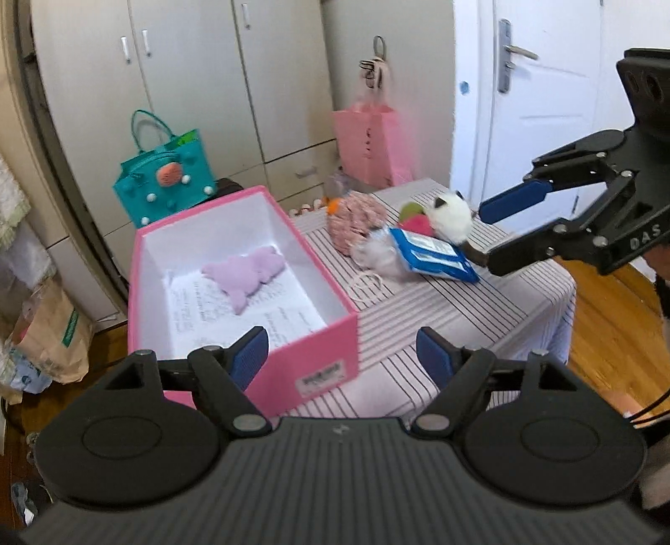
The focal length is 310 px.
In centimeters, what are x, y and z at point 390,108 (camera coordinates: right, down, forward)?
(16.4, -47.7, 90.0)

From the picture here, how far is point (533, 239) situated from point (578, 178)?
82mm

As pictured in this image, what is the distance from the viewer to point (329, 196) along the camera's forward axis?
138.7cm

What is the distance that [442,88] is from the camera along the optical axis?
0.702 m

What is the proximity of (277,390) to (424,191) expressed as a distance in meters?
0.502

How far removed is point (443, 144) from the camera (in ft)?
2.610

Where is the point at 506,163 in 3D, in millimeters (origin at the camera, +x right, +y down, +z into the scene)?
(544, -310, 875)

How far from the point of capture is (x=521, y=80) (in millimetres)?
709

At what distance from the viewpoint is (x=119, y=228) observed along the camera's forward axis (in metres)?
0.953

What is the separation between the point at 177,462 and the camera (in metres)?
0.043

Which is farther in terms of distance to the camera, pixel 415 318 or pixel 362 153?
pixel 362 153

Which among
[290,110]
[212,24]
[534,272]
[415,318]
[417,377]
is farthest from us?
[290,110]

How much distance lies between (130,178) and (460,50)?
0.951 m

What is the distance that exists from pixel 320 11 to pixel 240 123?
0.562m

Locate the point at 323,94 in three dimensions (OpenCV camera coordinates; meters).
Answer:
(-0.065, -0.675, 1.162)

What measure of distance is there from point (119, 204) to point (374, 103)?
3.176 ft

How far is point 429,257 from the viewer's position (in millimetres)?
400

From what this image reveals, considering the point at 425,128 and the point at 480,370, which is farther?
the point at 425,128

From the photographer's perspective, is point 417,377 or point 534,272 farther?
point 534,272

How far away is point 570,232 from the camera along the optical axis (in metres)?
0.125

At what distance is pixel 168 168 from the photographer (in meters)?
0.778

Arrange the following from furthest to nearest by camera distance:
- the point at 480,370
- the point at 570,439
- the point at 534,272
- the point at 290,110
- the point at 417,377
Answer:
the point at 290,110
the point at 534,272
the point at 417,377
the point at 480,370
the point at 570,439

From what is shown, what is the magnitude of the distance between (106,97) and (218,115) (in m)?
0.424
